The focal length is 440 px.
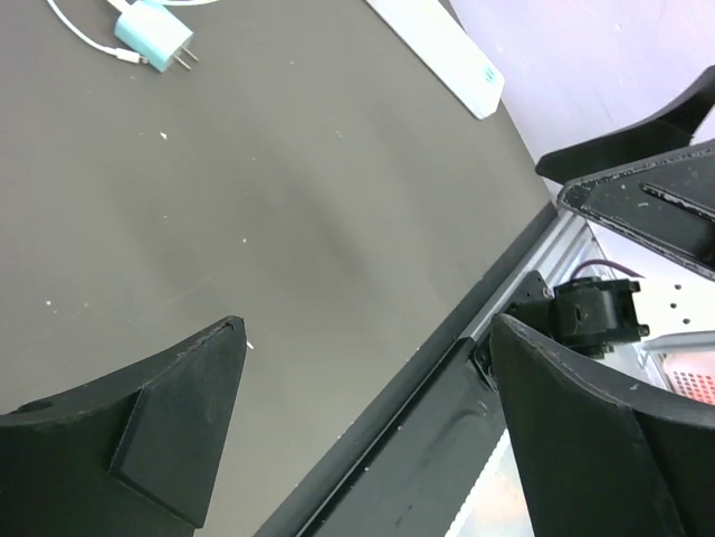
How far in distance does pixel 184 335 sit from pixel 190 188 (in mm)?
121

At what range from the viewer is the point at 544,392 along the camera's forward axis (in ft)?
0.329

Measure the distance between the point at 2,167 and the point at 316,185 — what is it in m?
0.246

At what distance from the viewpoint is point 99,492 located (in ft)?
0.234

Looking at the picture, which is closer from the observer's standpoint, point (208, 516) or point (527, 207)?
point (208, 516)

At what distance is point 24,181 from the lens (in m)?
0.294

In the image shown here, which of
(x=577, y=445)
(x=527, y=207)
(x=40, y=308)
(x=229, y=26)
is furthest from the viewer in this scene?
(x=527, y=207)

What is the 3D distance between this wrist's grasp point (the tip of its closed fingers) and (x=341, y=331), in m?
0.276

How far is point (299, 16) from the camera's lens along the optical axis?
1.553 feet

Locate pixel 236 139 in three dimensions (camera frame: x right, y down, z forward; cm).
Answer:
(-11.6, -11.8, 39.6)

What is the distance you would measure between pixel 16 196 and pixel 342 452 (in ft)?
1.064

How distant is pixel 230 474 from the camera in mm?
334

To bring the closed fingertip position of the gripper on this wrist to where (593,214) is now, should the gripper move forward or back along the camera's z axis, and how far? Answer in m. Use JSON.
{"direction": "forward", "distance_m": 0.061}

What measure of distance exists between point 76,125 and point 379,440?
373 mm

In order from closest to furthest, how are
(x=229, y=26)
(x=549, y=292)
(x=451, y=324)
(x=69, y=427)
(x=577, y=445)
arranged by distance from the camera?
(x=69, y=427) → (x=577, y=445) → (x=229, y=26) → (x=451, y=324) → (x=549, y=292)

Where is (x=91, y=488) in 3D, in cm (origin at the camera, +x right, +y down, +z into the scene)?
(-4.4, 3.5, 6.9)

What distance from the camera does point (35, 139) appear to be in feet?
0.994

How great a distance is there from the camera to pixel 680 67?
1.894ft

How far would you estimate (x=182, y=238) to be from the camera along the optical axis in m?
0.349

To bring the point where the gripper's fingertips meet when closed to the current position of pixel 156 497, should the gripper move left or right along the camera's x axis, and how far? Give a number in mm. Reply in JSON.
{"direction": "left", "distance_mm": 44}

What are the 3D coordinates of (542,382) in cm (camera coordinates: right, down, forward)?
(4.2, 2.6, 10.1)

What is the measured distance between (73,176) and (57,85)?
70mm

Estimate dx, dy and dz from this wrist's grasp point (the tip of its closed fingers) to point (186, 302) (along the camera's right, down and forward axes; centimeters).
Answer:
(-14.0, 0.7, 19.2)

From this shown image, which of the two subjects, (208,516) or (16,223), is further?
(208,516)

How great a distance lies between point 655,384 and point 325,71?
747mm

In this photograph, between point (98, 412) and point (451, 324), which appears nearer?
point (98, 412)

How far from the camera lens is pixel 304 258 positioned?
0.413 metres
